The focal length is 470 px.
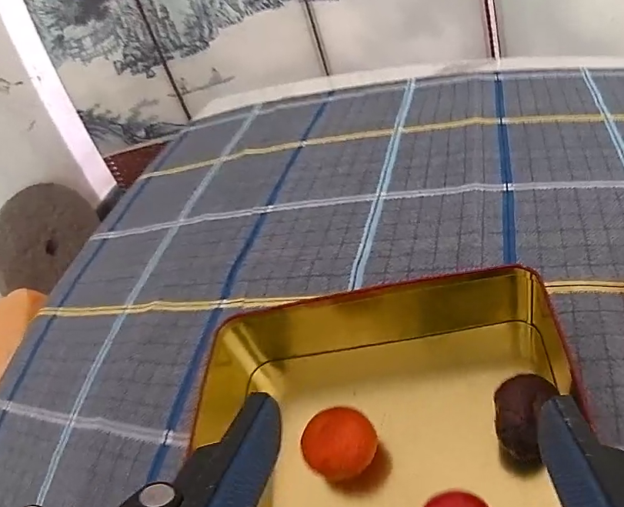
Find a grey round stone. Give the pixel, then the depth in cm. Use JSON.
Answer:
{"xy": [33, 237], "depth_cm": 143.2}

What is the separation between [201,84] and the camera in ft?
4.439

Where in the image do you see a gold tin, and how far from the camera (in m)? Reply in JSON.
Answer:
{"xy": [375, 325], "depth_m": 0.264}

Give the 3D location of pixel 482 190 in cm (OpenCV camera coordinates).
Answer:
(13.2, -5.1, 35.3)

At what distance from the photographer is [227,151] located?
553 millimetres

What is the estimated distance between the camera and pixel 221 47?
4.083 feet

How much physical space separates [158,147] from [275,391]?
1.476m

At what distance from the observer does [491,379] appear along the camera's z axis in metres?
0.235

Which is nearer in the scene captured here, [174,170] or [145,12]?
[174,170]

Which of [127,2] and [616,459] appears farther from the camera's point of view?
[127,2]

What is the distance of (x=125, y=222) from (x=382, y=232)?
12.34 inches

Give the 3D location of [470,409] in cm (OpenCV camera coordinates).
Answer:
(8.1, 8.2, 22.7)

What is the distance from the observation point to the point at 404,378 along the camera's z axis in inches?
10.05

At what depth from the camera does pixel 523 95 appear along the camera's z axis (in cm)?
44.8

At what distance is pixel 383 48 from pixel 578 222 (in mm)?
857

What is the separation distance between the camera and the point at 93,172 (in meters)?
1.744

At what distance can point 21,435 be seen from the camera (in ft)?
1.075

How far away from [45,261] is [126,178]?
18.36 inches

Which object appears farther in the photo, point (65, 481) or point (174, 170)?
point (174, 170)
